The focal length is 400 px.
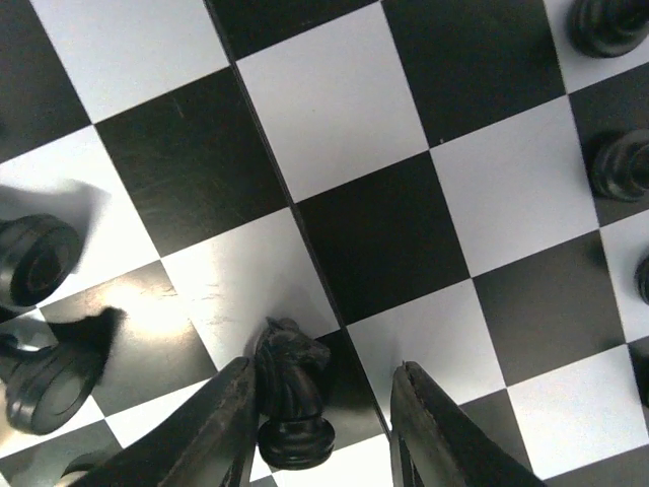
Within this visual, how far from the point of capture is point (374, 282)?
3.64 inches

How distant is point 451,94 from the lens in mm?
84

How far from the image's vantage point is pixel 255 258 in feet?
0.296

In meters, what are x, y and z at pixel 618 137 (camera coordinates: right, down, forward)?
(0.063, -0.022, 0.084)

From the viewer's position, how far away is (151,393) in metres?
0.097

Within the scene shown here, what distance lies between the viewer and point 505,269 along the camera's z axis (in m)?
0.093

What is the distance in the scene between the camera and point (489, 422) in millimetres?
102

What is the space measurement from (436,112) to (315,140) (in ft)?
0.087

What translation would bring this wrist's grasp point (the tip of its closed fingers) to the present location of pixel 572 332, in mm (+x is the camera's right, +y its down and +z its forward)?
(60, -10, 1)

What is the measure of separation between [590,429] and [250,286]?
0.096 metres

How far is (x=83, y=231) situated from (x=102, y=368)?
3.4 cm

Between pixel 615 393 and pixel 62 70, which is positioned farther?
pixel 615 393

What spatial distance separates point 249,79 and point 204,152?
1.8 cm

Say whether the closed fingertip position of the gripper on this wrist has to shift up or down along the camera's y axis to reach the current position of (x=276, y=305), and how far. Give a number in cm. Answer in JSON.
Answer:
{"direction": "up", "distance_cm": 1.8}

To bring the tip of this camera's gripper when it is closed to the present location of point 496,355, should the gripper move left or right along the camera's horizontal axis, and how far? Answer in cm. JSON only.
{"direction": "right", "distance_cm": 4.1}

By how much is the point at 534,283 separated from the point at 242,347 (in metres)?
0.071

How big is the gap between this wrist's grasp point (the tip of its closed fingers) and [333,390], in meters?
0.005

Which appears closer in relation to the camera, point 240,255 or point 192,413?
point 192,413

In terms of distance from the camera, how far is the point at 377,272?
92 millimetres

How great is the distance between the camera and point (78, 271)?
0.294ft

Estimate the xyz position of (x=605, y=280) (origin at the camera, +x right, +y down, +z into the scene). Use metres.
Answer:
(0.068, 0.009, 0.094)

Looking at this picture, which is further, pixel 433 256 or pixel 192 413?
pixel 433 256

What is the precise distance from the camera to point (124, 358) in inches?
3.72

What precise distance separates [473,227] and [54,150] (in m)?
0.093

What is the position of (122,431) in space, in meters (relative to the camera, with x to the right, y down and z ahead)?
(-0.051, 0.048, 0.099)
